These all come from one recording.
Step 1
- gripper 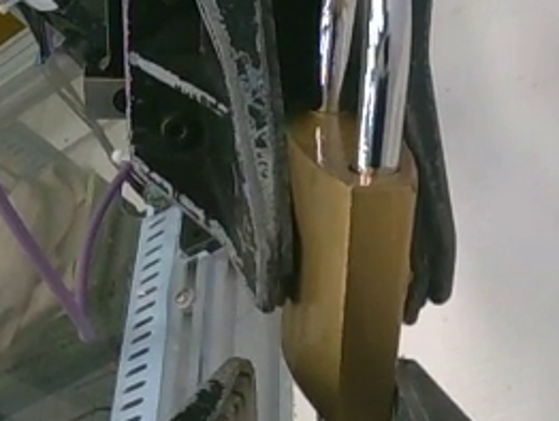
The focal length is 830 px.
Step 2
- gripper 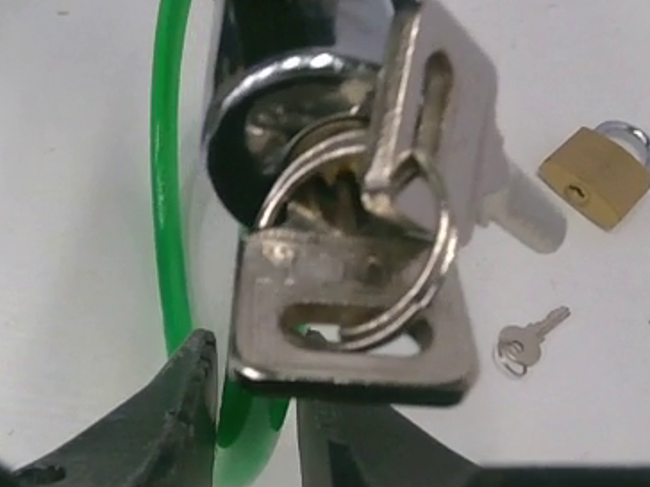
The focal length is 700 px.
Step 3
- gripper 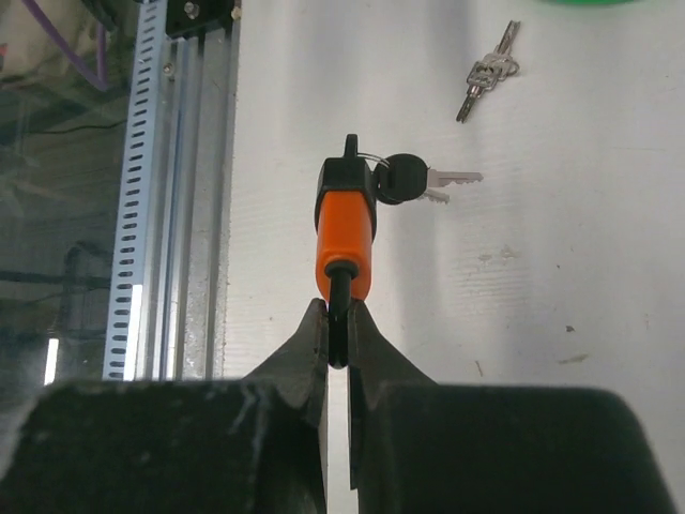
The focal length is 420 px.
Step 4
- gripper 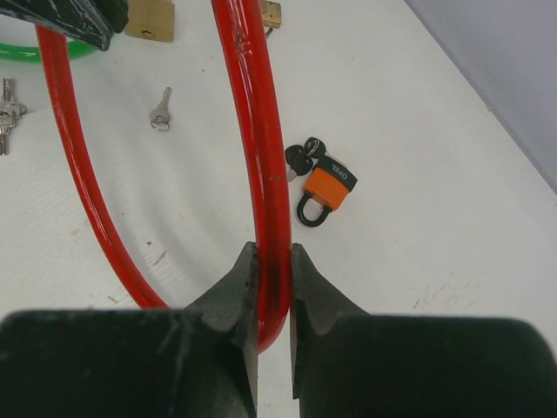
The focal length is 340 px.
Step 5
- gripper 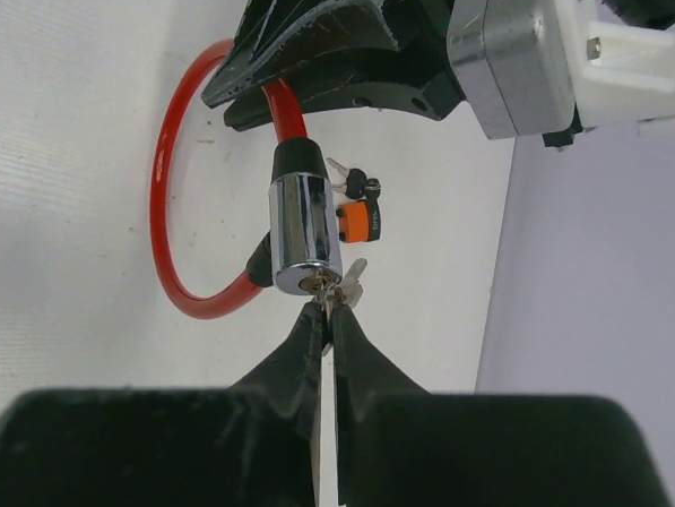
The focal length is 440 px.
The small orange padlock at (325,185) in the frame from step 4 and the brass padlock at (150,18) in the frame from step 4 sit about 0.245 m from each other.
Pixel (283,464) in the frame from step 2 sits 0.266 m from the camera.
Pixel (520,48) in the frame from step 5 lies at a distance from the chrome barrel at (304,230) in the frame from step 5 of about 0.084 m.
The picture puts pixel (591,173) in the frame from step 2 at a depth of 0.366 m.
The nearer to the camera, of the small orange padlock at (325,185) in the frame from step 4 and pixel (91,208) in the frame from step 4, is pixel (91,208) in the frame from step 4.
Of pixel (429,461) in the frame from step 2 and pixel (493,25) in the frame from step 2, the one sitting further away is pixel (493,25) in the frame from step 2.
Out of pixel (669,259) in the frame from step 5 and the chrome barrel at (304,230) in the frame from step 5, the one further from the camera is pixel (669,259) in the frame from step 5.
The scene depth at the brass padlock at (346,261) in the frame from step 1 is 0.113 m.
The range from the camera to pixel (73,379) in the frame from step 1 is 0.627 m.
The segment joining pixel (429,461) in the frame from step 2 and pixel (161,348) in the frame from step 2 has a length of 0.214 m.
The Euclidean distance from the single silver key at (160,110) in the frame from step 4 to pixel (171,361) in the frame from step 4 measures 0.337 m.
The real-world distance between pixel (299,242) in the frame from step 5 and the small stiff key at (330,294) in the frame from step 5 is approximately 0.021 m.
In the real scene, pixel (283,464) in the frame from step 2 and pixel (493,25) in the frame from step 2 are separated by 0.306 m, point to point.
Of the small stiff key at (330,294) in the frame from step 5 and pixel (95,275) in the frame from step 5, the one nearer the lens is the small stiff key at (330,294) in the frame from step 5.
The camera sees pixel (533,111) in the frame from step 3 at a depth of 0.253 m.
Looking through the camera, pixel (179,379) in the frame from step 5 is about 0.382 m away.
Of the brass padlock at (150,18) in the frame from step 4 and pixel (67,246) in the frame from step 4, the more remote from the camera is the brass padlock at (150,18) in the frame from step 4.
